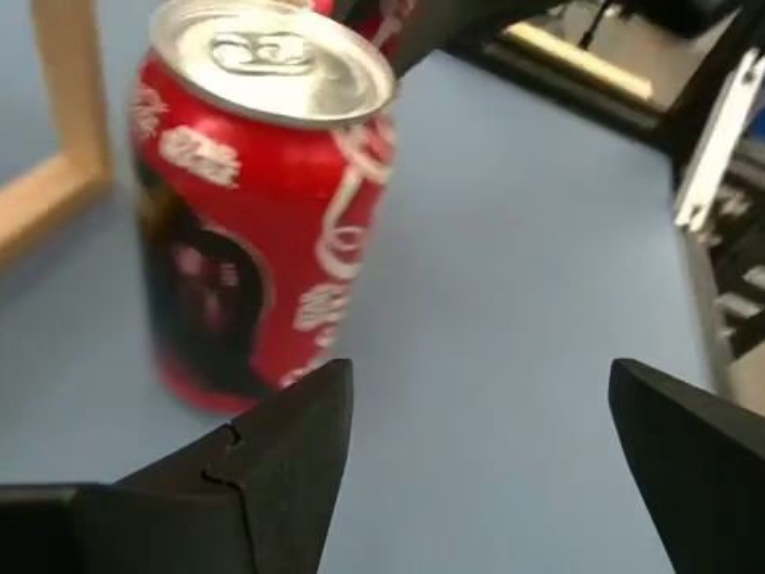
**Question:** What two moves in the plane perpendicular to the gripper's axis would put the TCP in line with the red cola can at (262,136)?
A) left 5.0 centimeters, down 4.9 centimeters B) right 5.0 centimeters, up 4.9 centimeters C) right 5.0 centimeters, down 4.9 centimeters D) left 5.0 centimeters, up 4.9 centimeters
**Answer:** D

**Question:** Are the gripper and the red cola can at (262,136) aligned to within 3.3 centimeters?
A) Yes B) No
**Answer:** B

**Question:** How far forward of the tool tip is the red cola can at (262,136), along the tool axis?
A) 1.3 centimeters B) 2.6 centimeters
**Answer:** B

